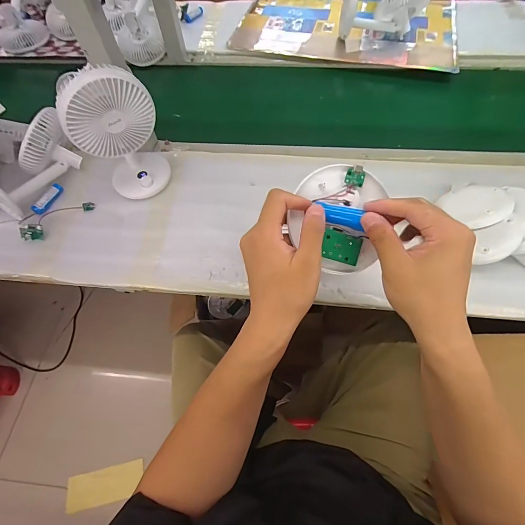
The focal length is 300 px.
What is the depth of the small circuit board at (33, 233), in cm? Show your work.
Endpoints: (19, 231), (44, 231)
True size ≈ 4.4 cm
Size in pixels = 44 - 19 = 25 px
Distance = focal length · true size / size in pixels = 300 · 4.4 / 25 = 52.8 cm
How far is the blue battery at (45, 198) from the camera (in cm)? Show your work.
Endpoints: (61, 186), (34, 213)
True size ≈ 7.3 cm
Size in pixels = √((61 - 34)² + (213 - 186)²) = 38 px
Distance = focal length · true size / size in pixels = 300 · 7.3 / 38 = 57.6 cm
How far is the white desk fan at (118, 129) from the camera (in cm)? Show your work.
Endpoints: (67, 78), (166, 185)
True size ≈ 24.0 cm
Size in pixels = √((166 - 67)² + (185 - 78)²) = 146 px
Distance = focal length · true size / size in pixels = 300 · 24.0 / 146 = 49.3 cm
